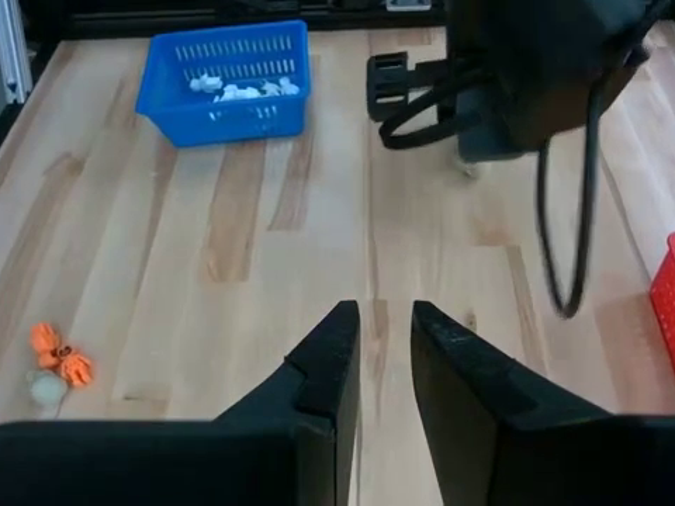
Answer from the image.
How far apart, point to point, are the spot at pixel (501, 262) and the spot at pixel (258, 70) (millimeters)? 317 mm
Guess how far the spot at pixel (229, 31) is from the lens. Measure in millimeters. 452 mm
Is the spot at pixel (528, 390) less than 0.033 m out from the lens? Nope
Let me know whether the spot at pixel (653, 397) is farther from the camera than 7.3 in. Yep
